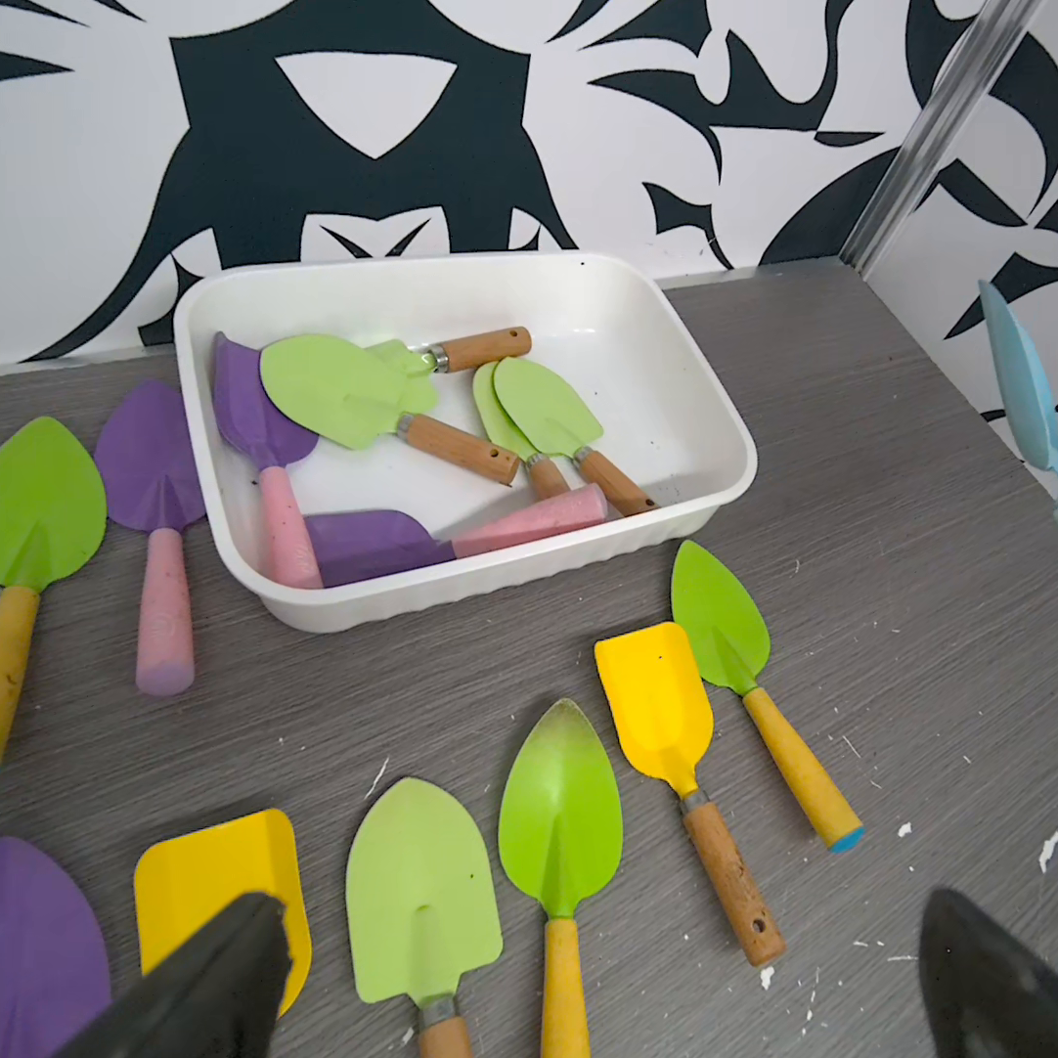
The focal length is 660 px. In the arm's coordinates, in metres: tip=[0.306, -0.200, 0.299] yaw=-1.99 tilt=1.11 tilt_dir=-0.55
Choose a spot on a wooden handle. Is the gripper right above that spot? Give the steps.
Wooden handle: pixel (760, 941)
Where the gripper would land: (450, 1028)
Gap right in the picture ≈ 0.157 m
Gap up in the picture ≈ 0.036 m
Picture right, in the arm's axes = (cos(yaw), sin(yaw)) = (cos(-1.99), sin(-1.99)) = (-0.407, -0.913)
Picture up, in the arm's axes = (-sin(yaw), cos(yaw)) = (0.913, -0.407)
Move = gap right × picture right + gap up × picture up = 0.157 × (-0.407, -0.913) + 0.036 × (0.913, -0.407) = (-0.031, -0.158) m
Goal = tip + move = (0.306, -0.200) + (-0.031, -0.158) = (0.275, -0.358) m
Distance to move = √((-0.031)² + (-0.158)²) = 0.161 m
Lined up (within 0.02 m)? 0.161 ≥ 0.02, so no
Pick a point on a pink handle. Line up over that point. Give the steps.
Pink handle: pixel (167, 651)
Where the gripper would land: (450, 1028)
Gap right in the picture ≈ -0.163 m
Gap up in the picture ≈ 0.150 m
Picture right, in the arm's axes = (cos(yaw), sin(yaw)) = (cos(-1.99), sin(-1.99)) = (-0.407, -0.913)
Picture up, in the arm's axes = (-sin(yaw), cos(yaw)) = (0.913, -0.407)
Move = gap right × picture right + gap up × picture up = -0.163 × (-0.407, -0.913) + 0.150 × (0.913, -0.407) = (0.203, 0.088) m
Goal = tip + move = (0.306, -0.200) + (0.203, 0.088) = (0.509, -0.112) m
Distance to move = √(0.203² + 0.088²) = 0.221 m
Already lined up (within 0.02 m)? 0.221 ≥ 0.02, so no
